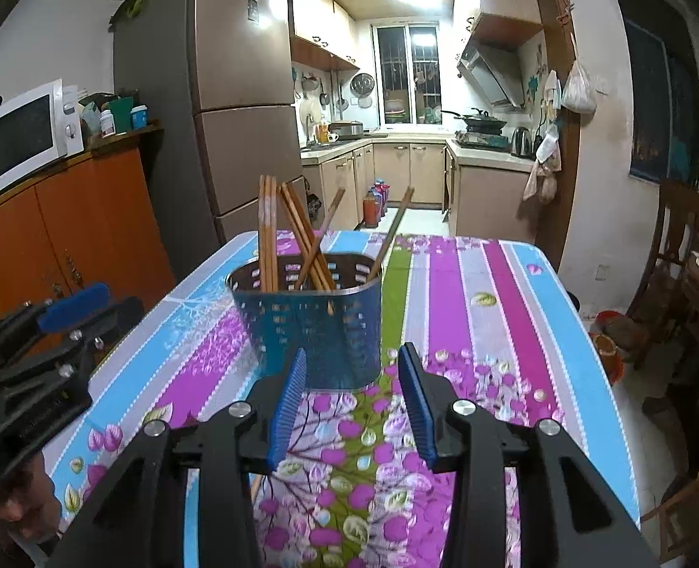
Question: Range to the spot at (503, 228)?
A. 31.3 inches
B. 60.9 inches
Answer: B

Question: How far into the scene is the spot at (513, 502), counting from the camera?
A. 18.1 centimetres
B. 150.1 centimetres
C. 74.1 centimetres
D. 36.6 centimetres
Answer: A

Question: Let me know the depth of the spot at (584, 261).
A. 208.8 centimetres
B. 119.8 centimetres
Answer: B

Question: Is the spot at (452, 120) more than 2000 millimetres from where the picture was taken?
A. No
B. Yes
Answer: B

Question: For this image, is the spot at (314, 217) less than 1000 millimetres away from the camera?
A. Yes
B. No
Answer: B

